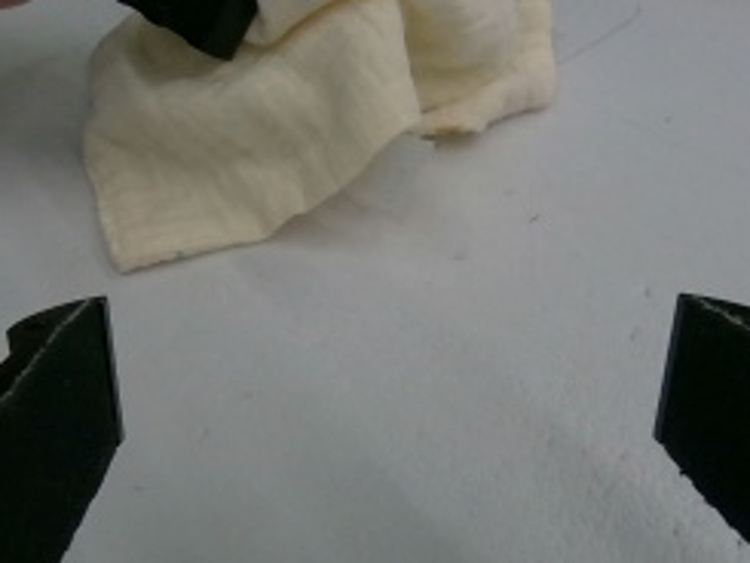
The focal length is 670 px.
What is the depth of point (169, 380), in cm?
17.5
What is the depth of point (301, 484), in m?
0.155
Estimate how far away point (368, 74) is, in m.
0.192
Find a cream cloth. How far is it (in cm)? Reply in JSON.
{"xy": [396, 47], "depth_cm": 19.6}
